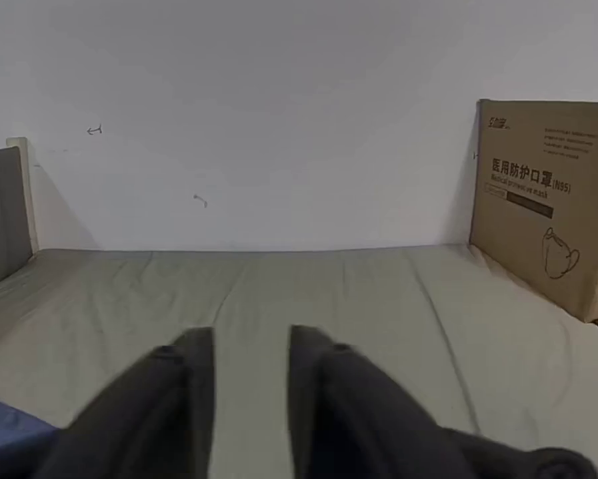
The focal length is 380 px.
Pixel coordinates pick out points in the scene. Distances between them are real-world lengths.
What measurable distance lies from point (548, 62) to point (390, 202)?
0.842 metres

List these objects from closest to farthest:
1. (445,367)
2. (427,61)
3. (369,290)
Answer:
(445,367), (369,290), (427,61)

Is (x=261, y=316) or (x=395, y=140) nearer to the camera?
(x=261, y=316)

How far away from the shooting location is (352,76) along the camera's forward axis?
1079 millimetres

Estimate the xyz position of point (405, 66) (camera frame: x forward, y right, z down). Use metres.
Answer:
(1.089, 0.352, -0.532)

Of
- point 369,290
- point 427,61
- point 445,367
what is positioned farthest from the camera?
point 427,61

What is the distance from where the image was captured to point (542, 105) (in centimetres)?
86.3

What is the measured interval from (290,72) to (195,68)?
288 mm

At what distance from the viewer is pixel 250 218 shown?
46.49 inches

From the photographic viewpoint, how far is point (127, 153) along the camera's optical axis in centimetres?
106.1

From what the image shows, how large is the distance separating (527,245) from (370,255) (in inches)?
18.91

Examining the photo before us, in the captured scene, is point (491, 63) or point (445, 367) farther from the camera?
point (491, 63)

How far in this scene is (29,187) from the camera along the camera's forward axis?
103.4cm

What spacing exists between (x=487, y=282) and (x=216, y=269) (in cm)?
75.4

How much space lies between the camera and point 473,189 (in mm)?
1259

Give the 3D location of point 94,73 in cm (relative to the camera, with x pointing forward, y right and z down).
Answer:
(96.3, -62.4, -49.8)

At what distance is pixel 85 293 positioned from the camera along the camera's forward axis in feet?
2.756

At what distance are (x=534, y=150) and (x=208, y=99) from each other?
0.962 metres

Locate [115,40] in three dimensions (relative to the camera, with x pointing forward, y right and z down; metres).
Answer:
(0.939, -0.552, -0.594)

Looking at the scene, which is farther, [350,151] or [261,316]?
[350,151]

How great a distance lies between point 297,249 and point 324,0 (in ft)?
2.602

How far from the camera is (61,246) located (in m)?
1.127

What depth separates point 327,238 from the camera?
123.7cm
